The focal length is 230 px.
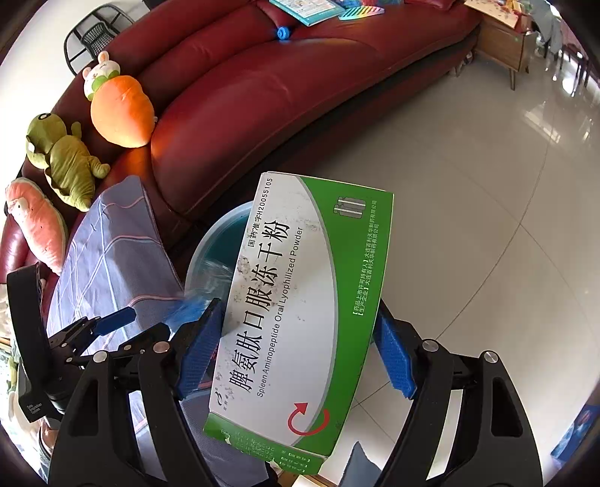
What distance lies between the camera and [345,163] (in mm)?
827

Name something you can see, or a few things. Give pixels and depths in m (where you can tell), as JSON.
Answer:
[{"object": "bin", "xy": [210, 243], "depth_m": 0.332}, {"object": "wooden side table", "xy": [502, 41]}]

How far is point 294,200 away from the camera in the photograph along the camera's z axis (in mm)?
112

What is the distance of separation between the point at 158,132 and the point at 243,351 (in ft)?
2.610

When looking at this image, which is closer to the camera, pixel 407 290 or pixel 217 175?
pixel 217 175

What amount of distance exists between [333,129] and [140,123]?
0.671 m

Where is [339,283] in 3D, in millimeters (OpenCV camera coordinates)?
(19, 18, 98)

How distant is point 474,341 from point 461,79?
1.321m

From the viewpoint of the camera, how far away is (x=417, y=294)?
0.590 meters

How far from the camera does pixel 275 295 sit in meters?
0.102

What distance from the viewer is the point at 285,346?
0.096 metres

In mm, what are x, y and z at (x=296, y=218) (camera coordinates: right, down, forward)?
(0, -11, 109)

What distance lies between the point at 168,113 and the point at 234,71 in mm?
282

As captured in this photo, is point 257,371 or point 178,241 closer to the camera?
point 257,371

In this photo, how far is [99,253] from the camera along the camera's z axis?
34.2cm

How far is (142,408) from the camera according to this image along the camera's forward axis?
6.55 inches

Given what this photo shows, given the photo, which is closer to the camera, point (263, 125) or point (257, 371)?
point (257, 371)

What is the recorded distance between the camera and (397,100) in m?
0.672
